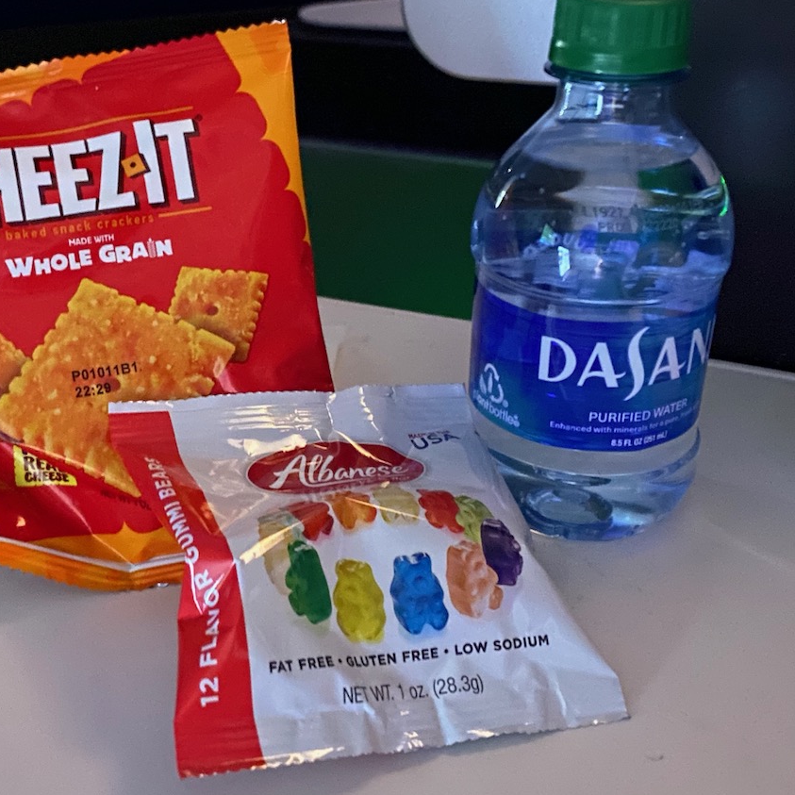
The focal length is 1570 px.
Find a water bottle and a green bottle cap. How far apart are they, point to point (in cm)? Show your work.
Water bottle: pixel (602, 275), depth ≈ 41.0 cm
Green bottle cap: pixel (621, 29), depth ≈ 33.1 cm
Difference in the image plane ≈ 4.9 cm
Depth difference = 41.0 − 33.1 = 7.9 cm
Distance = √(difference in the image plane² + depth difference²) = √(4.9² + 7.9²) = 9.3 cm
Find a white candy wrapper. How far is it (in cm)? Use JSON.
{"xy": [353, 580], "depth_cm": 33.2}
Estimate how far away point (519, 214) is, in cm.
42.5
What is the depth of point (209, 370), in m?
0.378
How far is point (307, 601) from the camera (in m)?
0.328
